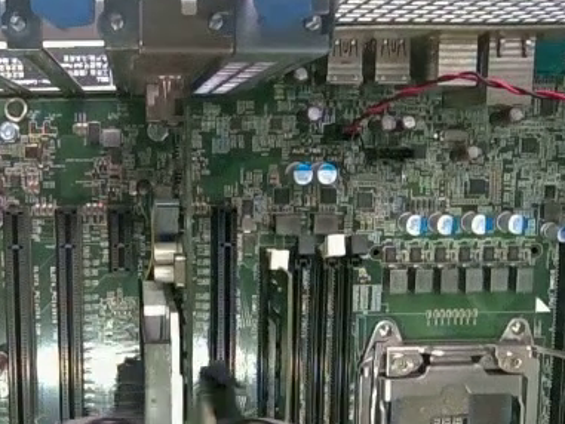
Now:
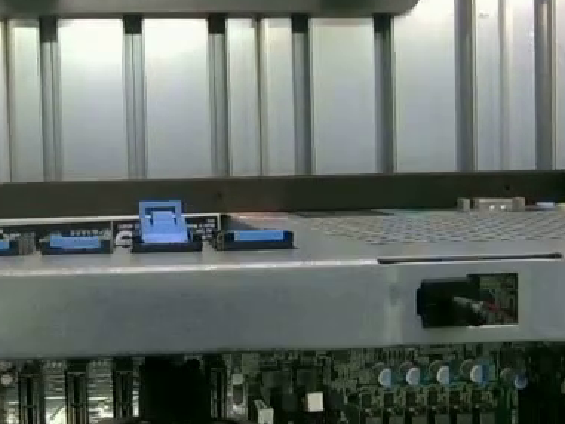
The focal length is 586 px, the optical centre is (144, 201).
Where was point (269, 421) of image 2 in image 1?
[283, 265]
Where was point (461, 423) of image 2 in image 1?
[496, 279]
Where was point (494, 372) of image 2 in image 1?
[534, 227]
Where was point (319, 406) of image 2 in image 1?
[340, 250]
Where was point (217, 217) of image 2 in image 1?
hidden
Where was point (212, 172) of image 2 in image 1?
hidden
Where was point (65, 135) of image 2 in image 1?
out of view
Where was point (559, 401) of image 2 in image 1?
out of view
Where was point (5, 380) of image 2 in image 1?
out of view
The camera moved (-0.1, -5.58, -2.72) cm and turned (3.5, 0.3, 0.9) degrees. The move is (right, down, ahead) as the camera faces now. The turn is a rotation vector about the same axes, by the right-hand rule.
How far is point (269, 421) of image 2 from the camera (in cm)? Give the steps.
In image 1: (283, 265)
Lens distortion: small
Without the rotation = (283, 265) rotated by (-3.5, -0.3, -0.9) degrees = (282, 299)
Shift in y = 299 − 421 = -122 px
Pixels from centre = 299 − 201 = 98 px
Depth = (focal length × move down − pixels from centre × move ahead) / shift = (586 × (-5.58) − 98 × (-2.72)) / (-122) = (-3269.88 − (-266.56)) / (-122) = -3003.32 / (-122) = 24.6 cm
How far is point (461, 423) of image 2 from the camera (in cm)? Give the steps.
In image 1: (496, 279)
Lens distortion: small
Without the rotation = (496, 279) rotated by (-3.5, -0.3, -0.9) degrees = (497, 310)
Shift in y = 310 − 423 = -113 px
Pixels from centre = 310 − 201 = 109 px
Depth = (focal length × move down − pixels from centre × move ahead) / shift = (586 × (-5.58) − 109 × (-2.72)) / (-113) = (-3269.88 − (-296.48)) / (-113) = -2973.4 / (-113) = 26.3 cm
